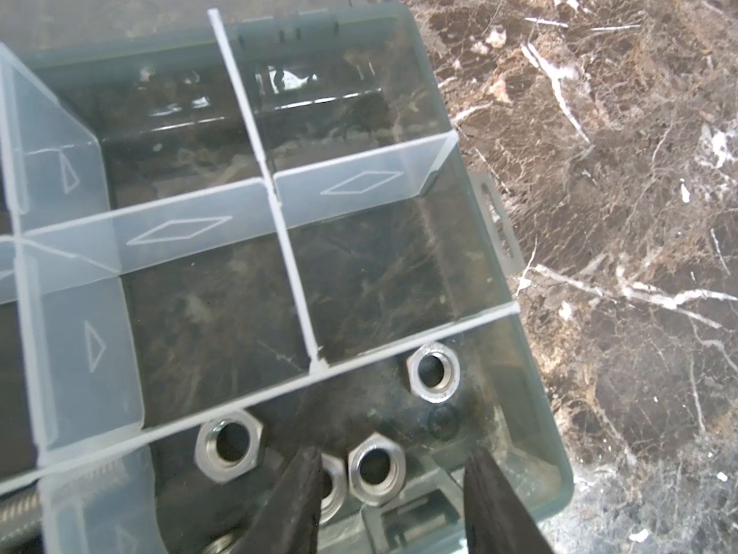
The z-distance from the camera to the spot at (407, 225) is 18.4 cm.
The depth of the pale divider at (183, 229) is 14.1 cm.
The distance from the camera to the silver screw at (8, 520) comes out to 13.1 cm.
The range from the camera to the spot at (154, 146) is 17.9 cm.
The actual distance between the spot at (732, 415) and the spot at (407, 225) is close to 20.2 cm.
